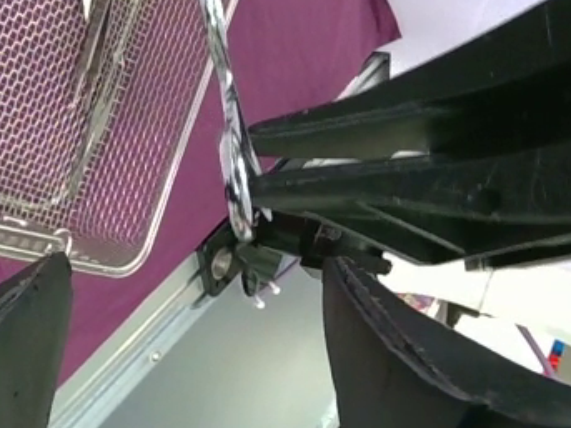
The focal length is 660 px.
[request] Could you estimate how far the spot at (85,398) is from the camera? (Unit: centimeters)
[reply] 50.4 centimeters
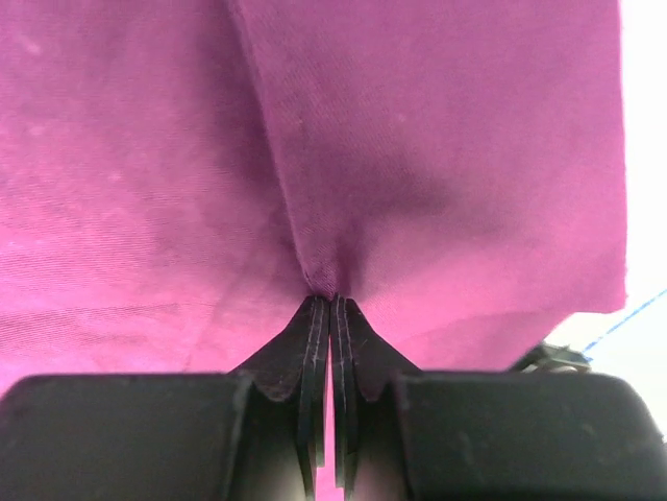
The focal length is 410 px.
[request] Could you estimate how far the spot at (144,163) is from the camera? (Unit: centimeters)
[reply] 10.0 centimeters
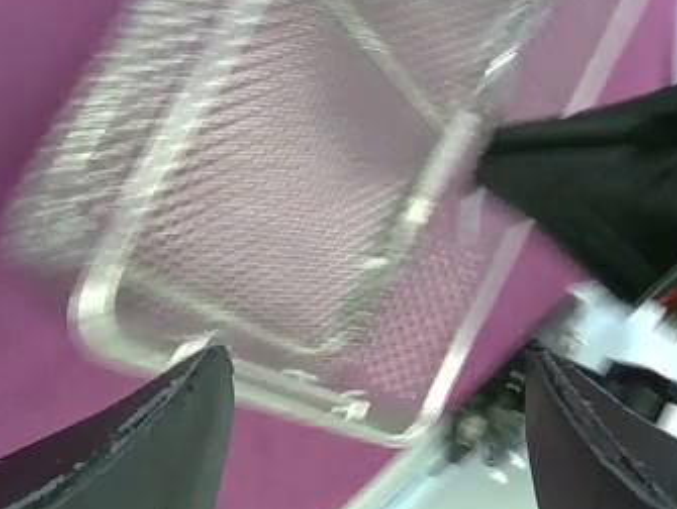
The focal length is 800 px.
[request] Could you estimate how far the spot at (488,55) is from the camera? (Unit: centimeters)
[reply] 48.8 centimeters
